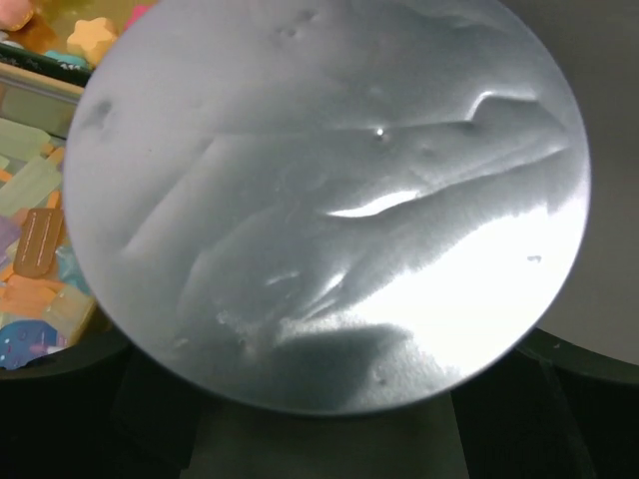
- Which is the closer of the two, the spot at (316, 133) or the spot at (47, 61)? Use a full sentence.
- Of the two, the spot at (316, 133) and the spot at (47, 61), the one nearest the camera is the spot at (316, 133).
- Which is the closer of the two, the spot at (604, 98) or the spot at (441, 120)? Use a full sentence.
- Of the two, the spot at (604, 98) and the spot at (441, 120), the one nearest the camera is the spot at (441, 120).
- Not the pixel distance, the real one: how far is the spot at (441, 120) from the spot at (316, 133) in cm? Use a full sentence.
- The 3D distance between the spot at (441, 120) and the spot at (316, 133) comes to 2.1 cm.
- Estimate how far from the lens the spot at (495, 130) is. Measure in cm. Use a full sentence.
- The distance from the camera to the spot at (495, 130) is 6.4 cm.
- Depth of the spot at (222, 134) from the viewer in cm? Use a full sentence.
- Looking through the camera, the spot at (222, 134) is about 6.3 cm away.
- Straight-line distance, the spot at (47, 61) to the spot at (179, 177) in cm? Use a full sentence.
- A straight line from the spot at (47, 61) to the spot at (179, 177) would be 9.8 cm long.
